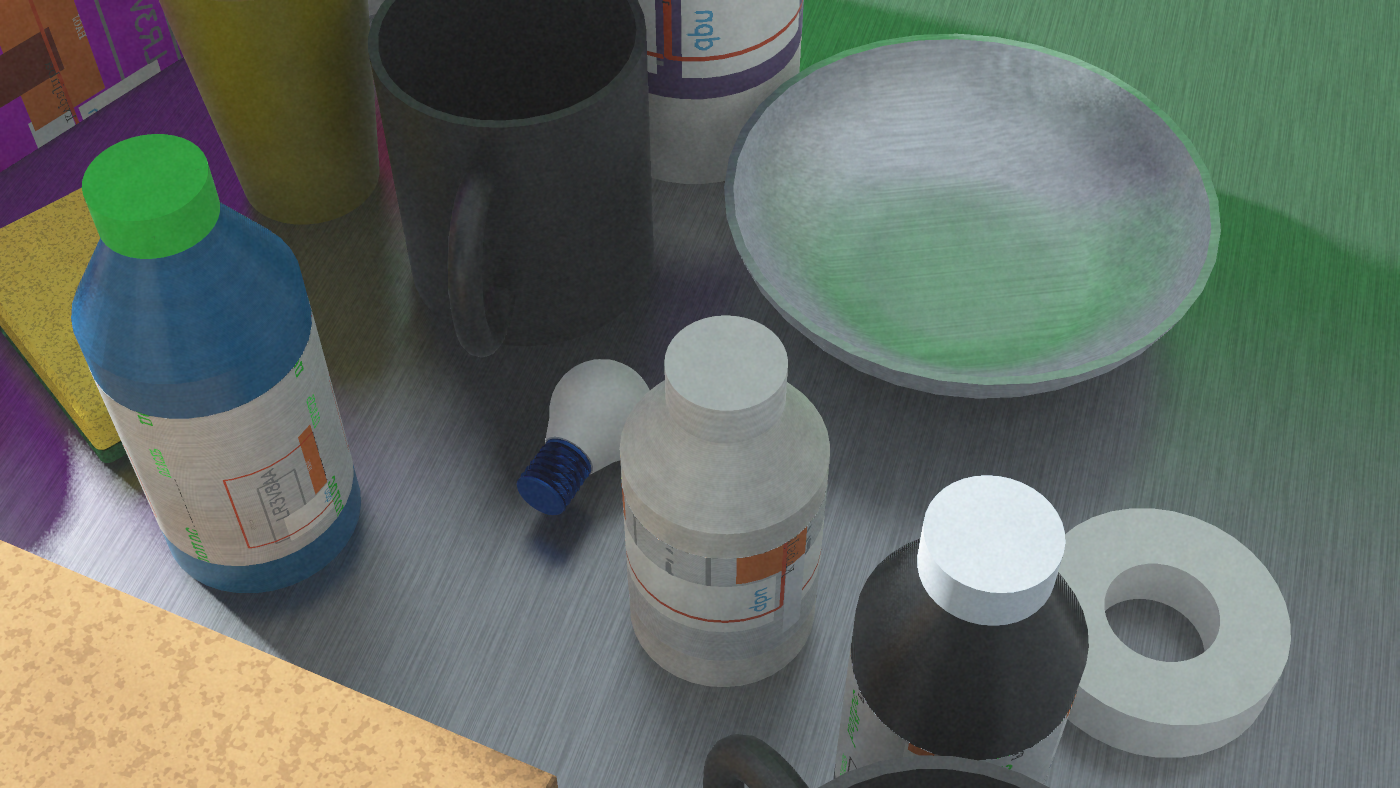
**What's the camera's distance to the bulb at pixel (581, 431)?**
Somewhere near 50.8 cm.

**I want to know how far the bottle at pixel (212, 372) is from the camera.**
Roughly 42.8 cm from the viewpoint.

**is the mug at pixel (519, 171) closer than 69 cm to the camera
Yes or no?**
Yes.

**Please tell me the depth of the spot at pixel (804, 465) as seen from the camera.**
Estimated at 42.8 cm.

**For my depth test, please say which of the spot at pixel (1020, 741) and the spot at pixel (946, 182) is the farther object.**
I'd go with the spot at pixel (946, 182).

**Which one is more distant from the lens: the spot at pixel (47, 684) or the spot at pixel (553, 419)?**
Looks like the spot at pixel (553, 419).

